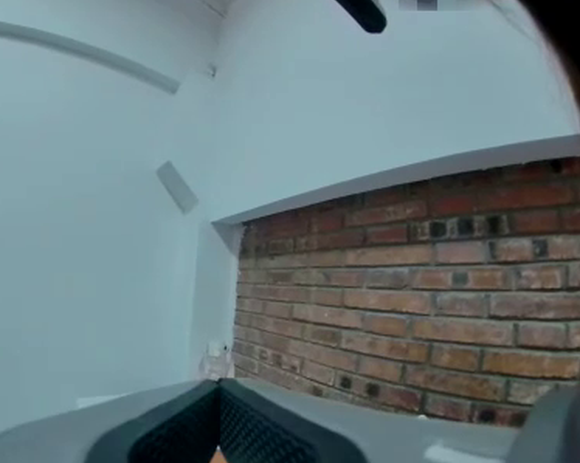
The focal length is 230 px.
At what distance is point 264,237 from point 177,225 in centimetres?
38.0

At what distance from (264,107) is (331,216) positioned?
0.473 m

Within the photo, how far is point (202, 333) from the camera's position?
805mm

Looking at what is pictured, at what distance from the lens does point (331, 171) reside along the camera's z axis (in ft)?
2.045

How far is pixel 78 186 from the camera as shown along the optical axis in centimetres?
62.6

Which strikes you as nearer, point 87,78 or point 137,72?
point 87,78

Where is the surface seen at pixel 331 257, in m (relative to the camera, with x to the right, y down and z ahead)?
(0.127, 0.079, 0.738)

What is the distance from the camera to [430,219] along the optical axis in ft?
1.941

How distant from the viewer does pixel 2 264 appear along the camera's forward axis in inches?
14.76

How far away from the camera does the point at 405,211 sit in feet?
2.084

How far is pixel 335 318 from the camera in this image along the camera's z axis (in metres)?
0.673

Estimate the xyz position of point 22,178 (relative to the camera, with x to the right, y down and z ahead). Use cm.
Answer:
(-86.5, -23.0, 46.6)

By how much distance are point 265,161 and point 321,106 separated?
0.244 meters

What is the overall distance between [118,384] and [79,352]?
19.7cm

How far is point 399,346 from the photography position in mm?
550

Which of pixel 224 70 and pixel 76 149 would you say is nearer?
pixel 76 149

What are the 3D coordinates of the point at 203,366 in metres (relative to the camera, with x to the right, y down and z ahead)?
(-0.298, 0.500, 0.731)

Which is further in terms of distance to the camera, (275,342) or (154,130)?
(154,130)

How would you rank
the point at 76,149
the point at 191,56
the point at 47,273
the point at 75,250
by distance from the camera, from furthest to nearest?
the point at 191,56 → the point at 76,149 → the point at 75,250 → the point at 47,273

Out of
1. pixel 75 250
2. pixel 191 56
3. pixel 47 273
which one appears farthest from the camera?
pixel 191 56

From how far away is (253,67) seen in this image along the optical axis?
0.975m

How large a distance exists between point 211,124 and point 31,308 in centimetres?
110.9

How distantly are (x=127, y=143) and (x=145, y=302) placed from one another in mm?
676
